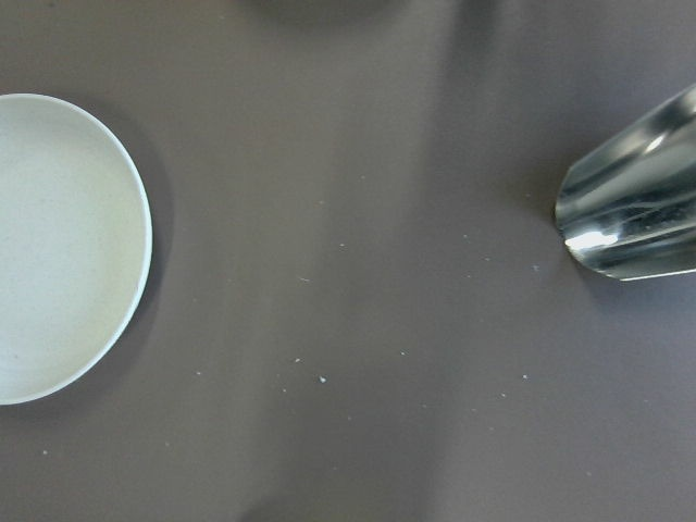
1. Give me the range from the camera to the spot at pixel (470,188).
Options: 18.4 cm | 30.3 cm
30.3 cm
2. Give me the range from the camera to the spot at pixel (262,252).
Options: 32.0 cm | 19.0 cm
32.0 cm
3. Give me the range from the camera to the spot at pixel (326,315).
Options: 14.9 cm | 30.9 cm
30.9 cm
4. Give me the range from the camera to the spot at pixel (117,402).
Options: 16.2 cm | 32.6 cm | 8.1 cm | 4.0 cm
32.6 cm
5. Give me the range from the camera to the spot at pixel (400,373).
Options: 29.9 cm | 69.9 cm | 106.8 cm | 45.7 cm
29.9 cm
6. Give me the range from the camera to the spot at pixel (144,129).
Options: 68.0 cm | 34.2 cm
34.2 cm
